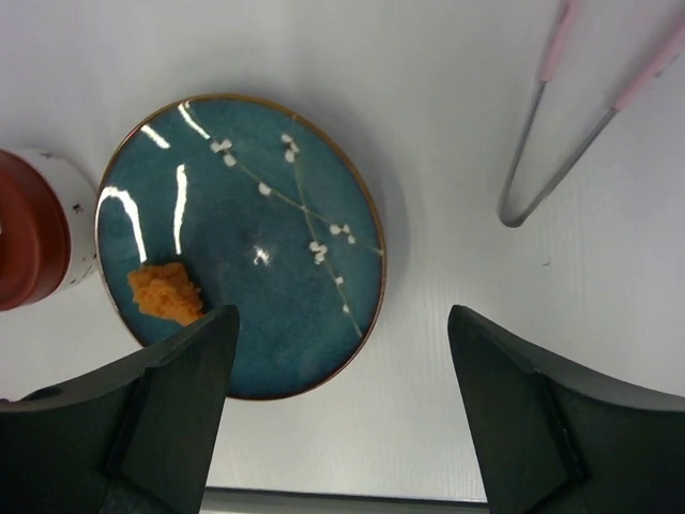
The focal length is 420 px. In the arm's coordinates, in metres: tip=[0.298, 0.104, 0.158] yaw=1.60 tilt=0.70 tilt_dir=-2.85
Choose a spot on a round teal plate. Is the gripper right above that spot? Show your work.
Round teal plate: at (227, 186)
Where the gripper would land: (385, 255)
Gap right in the image ≈ -0.115 m
Gap up in the image ≈ 0.042 m
Image right, in the arm's axes = (cos(yaw), sin(yaw)) = (cos(1.60), sin(1.60)) = (-0.029, 1.000)
Image up, in the arm's axes = (-sin(yaw), cos(yaw)) = (-1.000, -0.029)
Move = gap right × image right + gap up × image up = -0.115 × (-0.029, 1.000) + 0.042 × (-1.000, -0.029) = (-0.039, -0.116) m
Goal = tip + move = (0.298, 0.104) + (-0.039, -0.116) = (0.259, -0.012) m
Distance to move = √((-0.039)² + (-0.116)²) = 0.122 m
Lined up (within 0.02 m)? 0.122 ≥ 0.02, so no
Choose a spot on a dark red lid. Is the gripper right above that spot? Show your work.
Dark red lid: at (34, 238)
Where the gripper would land: (385, 255)
Gap right in the image ≈ -0.232 m
Gap up in the image ≈ 0.012 m
Image right, in the arm's axes = (cos(yaw), sin(yaw)) = (cos(1.60), sin(1.60)) = (-0.029, 1.000)
Image up, in the arm's axes = (-sin(yaw), cos(yaw)) = (-1.000, -0.029)
Move = gap right × image right + gap up × image up = -0.232 × (-0.029, 1.000) + 0.012 × (-1.000, -0.029) = (-0.005, -0.232) m
Goal = tip + move = (0.298, 0.104) + (-0.005, -0.232) = (0.293, -0.128) m
Distance to move = √((-0.005)² + (-0.232)²) = 0.232 m
Lined up (within 0.02 m)? 0.232 ≥ 0.02, so no
